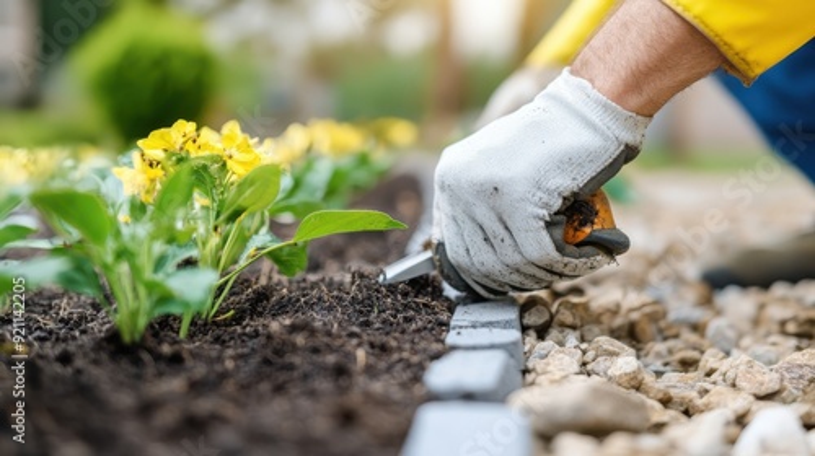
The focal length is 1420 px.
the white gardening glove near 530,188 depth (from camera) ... 1025 mm
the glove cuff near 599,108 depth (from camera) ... 1020 mm
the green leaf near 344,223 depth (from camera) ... 1041 mm
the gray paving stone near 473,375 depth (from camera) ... 891 mm
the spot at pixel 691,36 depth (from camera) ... 994 mm
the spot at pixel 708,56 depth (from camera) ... 1006 mm
